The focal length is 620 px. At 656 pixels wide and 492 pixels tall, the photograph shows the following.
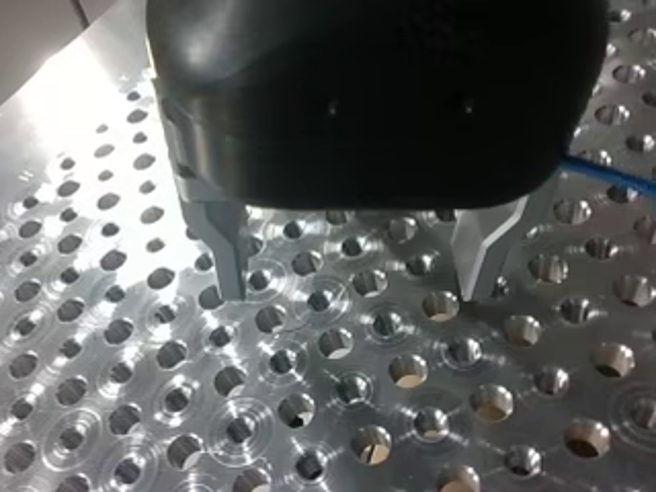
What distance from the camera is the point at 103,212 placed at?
20.9cm

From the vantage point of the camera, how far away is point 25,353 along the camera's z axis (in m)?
0.177

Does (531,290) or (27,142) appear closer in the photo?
(531,290)

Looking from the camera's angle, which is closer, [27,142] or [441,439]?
[441,439]

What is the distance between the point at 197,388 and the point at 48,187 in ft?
0.363

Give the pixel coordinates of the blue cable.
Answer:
(648, 187)

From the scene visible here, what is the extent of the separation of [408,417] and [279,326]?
0.152ft

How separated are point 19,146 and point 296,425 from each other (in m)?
0.169

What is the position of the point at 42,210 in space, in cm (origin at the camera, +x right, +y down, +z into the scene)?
(-10.0, -1.3, 21.6)

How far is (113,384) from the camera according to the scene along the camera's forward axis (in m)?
0.164

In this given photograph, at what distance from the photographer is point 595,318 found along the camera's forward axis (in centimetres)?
14.8

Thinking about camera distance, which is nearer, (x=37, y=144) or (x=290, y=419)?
(x=290, y=419)

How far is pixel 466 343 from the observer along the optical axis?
0.152 m

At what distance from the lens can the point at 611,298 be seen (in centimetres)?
15.1

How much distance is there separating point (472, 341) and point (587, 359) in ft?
0.083

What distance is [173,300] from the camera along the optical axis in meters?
0.178

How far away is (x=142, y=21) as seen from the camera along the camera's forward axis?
0.288 metres

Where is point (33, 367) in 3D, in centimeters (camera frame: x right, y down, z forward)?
(-8.3, 3.4, 17.3)
